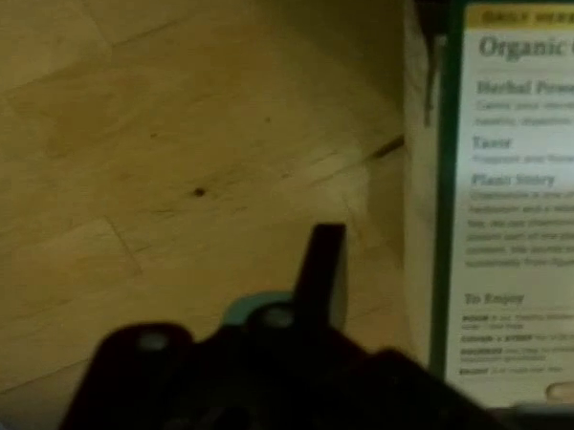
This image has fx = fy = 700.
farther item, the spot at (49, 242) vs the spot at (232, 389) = The spot at (49, 242).
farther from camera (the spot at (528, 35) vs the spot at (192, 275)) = The spot at (192, 275).
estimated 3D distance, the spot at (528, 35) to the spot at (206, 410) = 9.1 cm.
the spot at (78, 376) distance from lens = 26.6 cm.
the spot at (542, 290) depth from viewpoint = 16.1 cm.
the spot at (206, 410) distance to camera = 11.7 cm.
